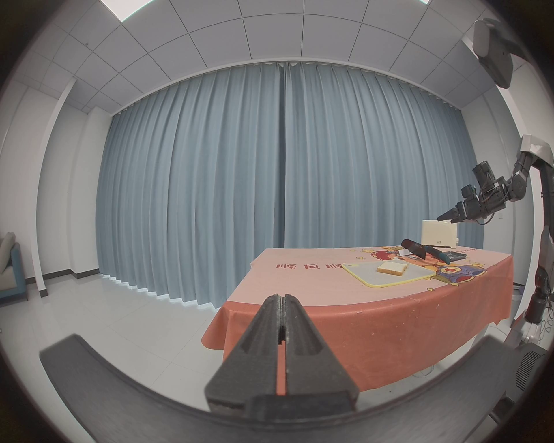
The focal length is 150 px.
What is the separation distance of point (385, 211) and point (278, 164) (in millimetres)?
1094

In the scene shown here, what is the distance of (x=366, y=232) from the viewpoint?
124.3 cm

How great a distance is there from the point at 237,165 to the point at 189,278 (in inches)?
48.33

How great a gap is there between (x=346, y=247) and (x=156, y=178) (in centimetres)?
209.2

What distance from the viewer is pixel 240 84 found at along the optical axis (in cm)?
131.4

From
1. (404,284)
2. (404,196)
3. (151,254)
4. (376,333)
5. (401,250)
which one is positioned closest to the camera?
(376,333)

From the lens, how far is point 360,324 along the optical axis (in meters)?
0.187

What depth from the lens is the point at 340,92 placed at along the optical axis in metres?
1.259

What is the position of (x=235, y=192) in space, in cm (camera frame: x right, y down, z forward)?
(-36.7, -23.8, 130.3)

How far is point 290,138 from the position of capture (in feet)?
4.120

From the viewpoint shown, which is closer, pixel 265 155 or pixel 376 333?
pixel 376 333

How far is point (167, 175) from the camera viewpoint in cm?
133.9

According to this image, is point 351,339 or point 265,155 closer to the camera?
point 351,339

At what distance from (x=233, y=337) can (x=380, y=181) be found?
1.584 metres

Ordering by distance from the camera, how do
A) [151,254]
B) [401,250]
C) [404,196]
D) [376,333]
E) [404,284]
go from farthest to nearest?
[151,254] → [404,196] → [401,250] → [404,284] → [376,333]

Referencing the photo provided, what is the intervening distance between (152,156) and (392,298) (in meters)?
2.234

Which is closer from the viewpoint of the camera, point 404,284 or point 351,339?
point 351,339

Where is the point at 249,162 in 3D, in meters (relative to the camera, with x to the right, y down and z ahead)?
(-0.244, -0.519, 1.295)

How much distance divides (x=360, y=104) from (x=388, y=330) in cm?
191.6

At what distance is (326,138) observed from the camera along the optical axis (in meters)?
1.266

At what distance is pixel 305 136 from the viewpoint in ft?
4.153

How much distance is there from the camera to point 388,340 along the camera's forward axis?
178 millimetres

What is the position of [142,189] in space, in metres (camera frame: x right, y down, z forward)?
(-1.545, -0.345, 1.348)
